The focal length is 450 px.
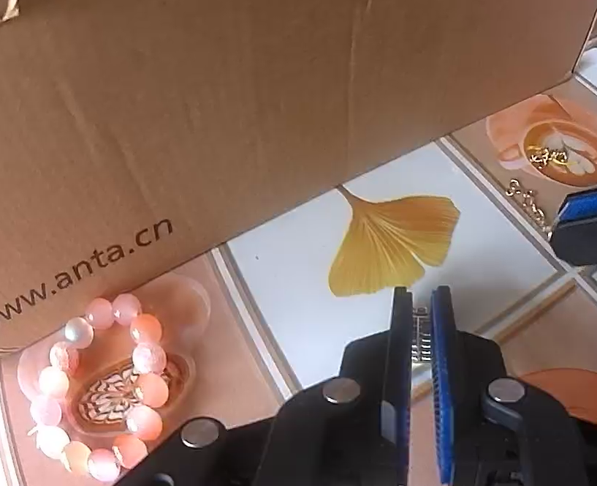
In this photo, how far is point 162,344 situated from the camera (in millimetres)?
133

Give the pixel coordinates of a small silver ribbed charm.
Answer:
(422, 339)

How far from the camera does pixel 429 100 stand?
14.8cm

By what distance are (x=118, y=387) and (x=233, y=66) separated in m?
0.097

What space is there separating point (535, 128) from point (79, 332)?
0.636 feet

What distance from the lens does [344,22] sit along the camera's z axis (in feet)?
0.347

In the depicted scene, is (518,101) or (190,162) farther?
(518,101)

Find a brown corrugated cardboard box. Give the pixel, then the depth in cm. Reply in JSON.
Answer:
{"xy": [209, 55], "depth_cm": 9.6}

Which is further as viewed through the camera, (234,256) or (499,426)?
(234,256)

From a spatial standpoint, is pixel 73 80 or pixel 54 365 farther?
pixel 54 365

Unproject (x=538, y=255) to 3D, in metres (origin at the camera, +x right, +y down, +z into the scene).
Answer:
(0.080, 0.006, 0.136)

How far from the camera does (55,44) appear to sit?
0.074m

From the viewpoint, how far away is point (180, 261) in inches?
5.77

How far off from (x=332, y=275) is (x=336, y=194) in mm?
33

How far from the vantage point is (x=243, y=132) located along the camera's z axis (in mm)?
119

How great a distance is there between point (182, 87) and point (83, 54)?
1.04 inches

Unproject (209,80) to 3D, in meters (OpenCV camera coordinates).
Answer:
(-0.023, -0.037, 0.101)

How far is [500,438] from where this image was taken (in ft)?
0.225

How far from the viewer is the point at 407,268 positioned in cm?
13.9
